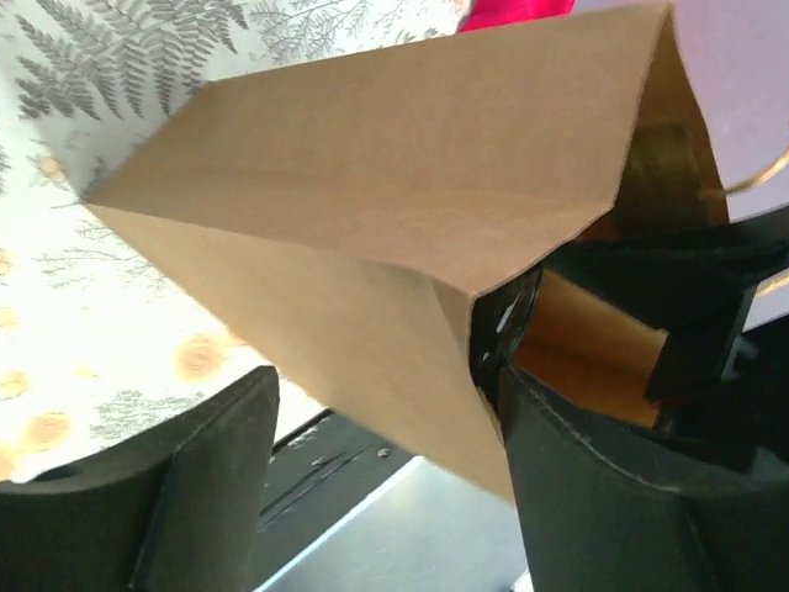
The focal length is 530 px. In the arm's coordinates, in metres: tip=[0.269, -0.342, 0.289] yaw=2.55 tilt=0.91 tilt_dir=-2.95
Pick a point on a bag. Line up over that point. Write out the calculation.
Bag: at (361, 184)
Going straight down, the gripper lands at: (110, 242)
Offset right in the image: about 0.028 m
Offset up in the image: about 0.048 m
Image right, in the arm's axes = (cos(yaw), sin(yaw)) = (cos(2.55), sin(2.55)) = (-0.830, 0.558)
Image up, in the arm's axes = (-sin(yaw), cos(yaw)) = (-0.558, -0.830)
Move = offset right * image right + offset up * image up = 0.028 * (-0.830, 0.558) + 0.048 * (-0.558, -0.830) = (-0.050, -0.024) m
New position = tip + move = (0.269, -0.342) + (-0.050, -0.024) = (0.219, -0.366) m
Distance to move = sqrt((-0.050)^2 + (-0.024)^2) = 0.055 m
Lined up to begin with (within 0.02 m)? 0.055 >= 0.02, so no
